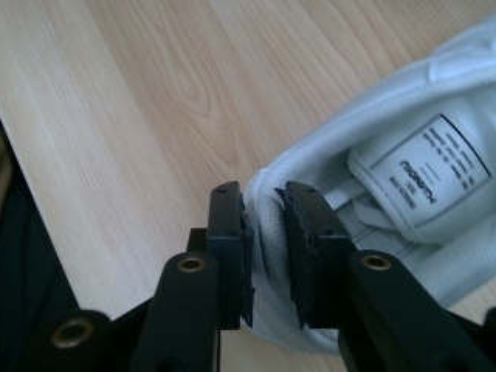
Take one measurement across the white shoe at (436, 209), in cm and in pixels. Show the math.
Real span ≈ 6.8 cm
Endpoints: (361, 96), (484, 281)
Apparent span = √((484 - 361)² + (281 - 96)²) = 222 px
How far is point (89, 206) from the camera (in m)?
0.202
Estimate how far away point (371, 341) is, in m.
0.064
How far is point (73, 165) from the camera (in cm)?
20.7
